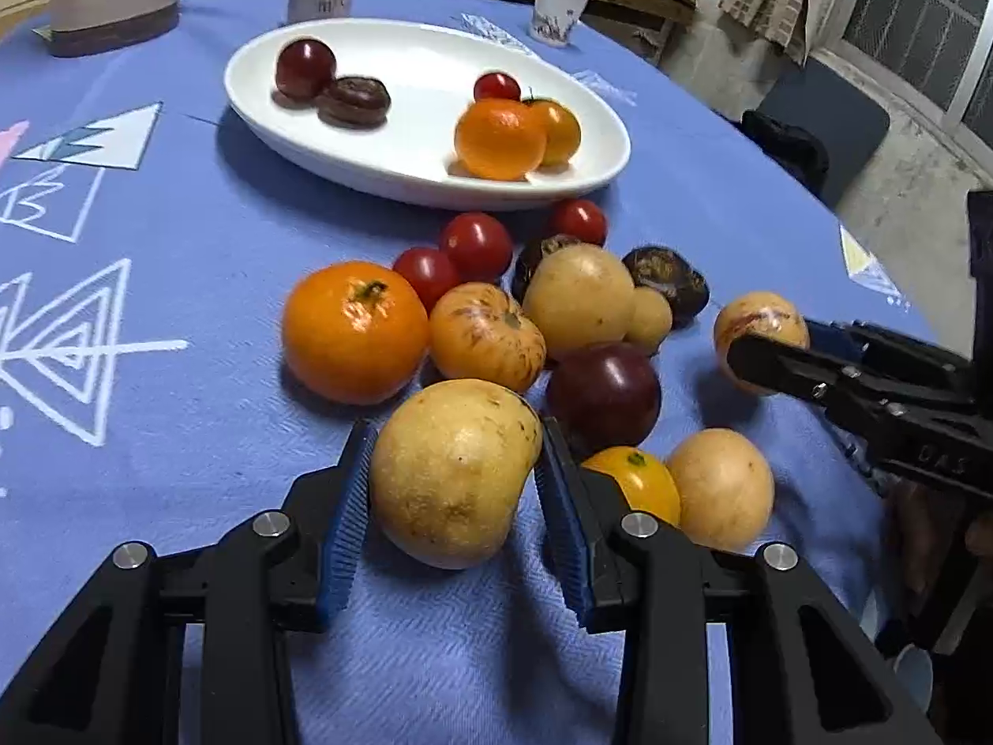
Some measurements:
1. What's the grasp width for the tan pear-shaped fruit? (Unit: cm) Tell me briefly.
3.4 cm wide.
2. Identify whichever of the white plate and the tan pear-shaped fruit lies farther from the camera. Tell me briefly.
The more distant is the white plate.
